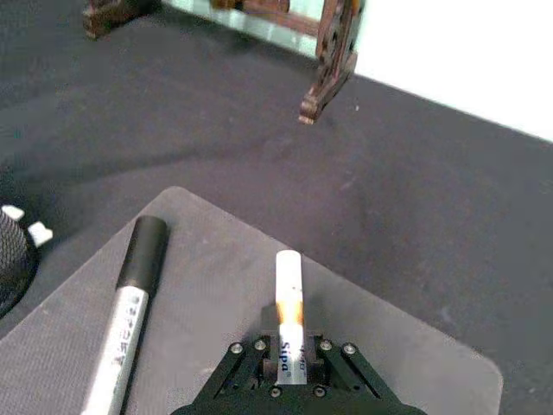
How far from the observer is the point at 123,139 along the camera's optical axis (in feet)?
0.879

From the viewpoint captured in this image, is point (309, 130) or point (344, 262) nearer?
point (344, 262)

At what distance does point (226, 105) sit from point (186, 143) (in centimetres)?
5.6

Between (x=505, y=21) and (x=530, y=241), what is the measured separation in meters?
0.164

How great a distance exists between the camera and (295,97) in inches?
12.28

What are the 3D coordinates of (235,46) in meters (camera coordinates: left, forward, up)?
(0.041, 0.361, 0.172)

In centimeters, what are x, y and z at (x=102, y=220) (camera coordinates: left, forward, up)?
(11.2, 22.2, -0.9)

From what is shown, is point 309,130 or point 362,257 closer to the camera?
point 362,257

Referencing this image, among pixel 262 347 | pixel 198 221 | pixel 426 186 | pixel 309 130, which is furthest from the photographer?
pixel 309 130

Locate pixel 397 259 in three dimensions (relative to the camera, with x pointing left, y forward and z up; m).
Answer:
(-0.078, 0.215, -0.033)

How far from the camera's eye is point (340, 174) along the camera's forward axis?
0.842 ft

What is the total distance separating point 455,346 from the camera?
184mm

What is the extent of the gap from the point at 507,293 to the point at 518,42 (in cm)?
19.0

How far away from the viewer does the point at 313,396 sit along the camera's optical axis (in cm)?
10.0

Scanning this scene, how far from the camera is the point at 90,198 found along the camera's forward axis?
0.232 m

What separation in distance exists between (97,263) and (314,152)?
0.172 metres

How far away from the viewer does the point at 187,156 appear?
0.260 m

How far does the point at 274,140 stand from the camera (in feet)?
0.906

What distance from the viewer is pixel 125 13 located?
37.0cm

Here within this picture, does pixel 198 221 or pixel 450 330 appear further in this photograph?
pixel 198 221

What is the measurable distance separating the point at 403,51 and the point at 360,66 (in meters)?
0.044

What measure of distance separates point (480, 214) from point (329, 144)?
121 millimetres

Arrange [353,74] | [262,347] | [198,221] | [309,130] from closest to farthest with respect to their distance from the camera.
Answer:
[262,347]
[198,221]
[309,130]
[353,74]
